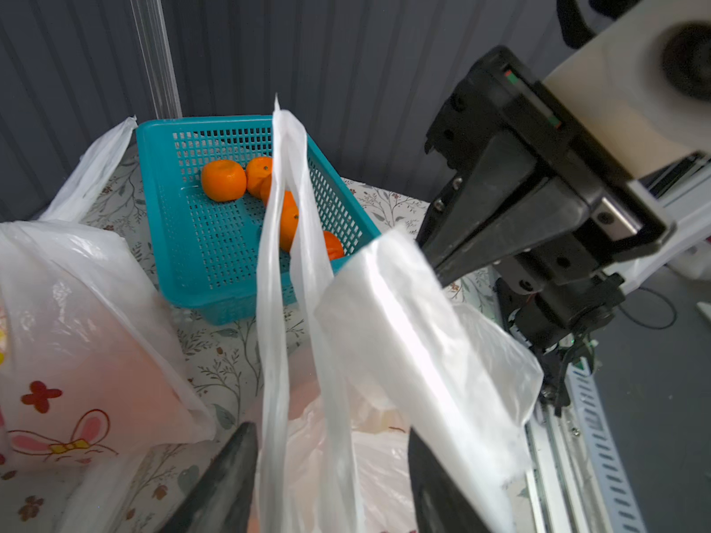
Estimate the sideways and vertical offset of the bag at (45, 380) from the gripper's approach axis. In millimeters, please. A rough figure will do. 206 mm left / 78 mm down
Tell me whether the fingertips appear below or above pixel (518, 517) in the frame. Above
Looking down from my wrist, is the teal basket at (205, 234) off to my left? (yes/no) Yes
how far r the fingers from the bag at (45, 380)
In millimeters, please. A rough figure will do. About 240 mm
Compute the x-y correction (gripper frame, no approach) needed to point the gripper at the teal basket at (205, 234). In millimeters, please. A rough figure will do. 200 mm left / 85 mm down
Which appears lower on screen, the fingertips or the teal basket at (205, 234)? The fingertips
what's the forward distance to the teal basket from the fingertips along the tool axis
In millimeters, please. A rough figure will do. About 385 mm
